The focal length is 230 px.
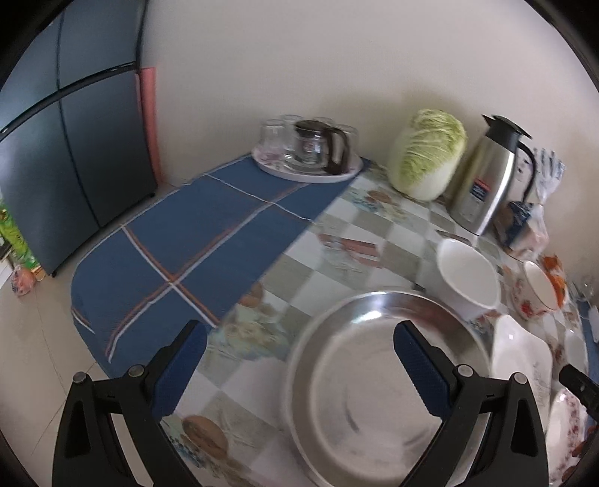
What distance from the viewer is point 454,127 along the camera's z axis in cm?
31.8

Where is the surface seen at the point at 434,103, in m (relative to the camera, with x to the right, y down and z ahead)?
(0.340, -0.384, 0.403)

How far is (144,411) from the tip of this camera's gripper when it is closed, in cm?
9.8

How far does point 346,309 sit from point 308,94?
2.054ft

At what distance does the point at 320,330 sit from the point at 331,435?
0.11m

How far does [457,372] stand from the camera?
60 millimetres

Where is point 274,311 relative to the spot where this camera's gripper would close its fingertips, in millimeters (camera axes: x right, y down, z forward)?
(-26, 25, 120)

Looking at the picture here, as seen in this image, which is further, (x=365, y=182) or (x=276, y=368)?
(x=365, y=182)

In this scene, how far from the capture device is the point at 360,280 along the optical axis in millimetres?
291

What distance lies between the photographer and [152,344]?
0.20 metres

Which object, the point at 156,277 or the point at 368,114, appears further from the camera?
the point at 368,114

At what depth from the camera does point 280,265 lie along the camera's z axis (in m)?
0.30

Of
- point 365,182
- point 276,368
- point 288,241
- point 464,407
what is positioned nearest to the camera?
point 464,407

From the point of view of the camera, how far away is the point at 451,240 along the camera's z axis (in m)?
0.27

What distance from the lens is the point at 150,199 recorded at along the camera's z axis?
1.16 meters

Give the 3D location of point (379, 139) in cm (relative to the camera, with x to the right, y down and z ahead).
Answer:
(22.3, -32.5, 54.6)

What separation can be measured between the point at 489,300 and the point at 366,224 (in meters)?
0.23

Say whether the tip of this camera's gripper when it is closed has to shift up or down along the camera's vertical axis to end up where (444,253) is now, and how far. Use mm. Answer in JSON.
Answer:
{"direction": "up", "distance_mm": 40}

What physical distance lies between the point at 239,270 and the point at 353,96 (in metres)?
0.55

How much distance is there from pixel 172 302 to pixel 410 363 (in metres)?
0.26

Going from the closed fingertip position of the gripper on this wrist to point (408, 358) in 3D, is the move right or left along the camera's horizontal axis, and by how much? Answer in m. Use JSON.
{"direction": "right", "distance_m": 0.049}

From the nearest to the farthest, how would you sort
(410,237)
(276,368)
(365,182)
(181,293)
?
(276,368) → (181,293) → (410,237) → (365,182)

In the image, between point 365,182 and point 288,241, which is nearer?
point 288,241

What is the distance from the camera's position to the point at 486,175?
33.4 centimetres

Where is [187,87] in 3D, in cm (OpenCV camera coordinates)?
(-49.4, -75.7, 72.7)

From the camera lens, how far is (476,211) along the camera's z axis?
0.38m

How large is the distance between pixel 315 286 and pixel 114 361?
263 millimetres
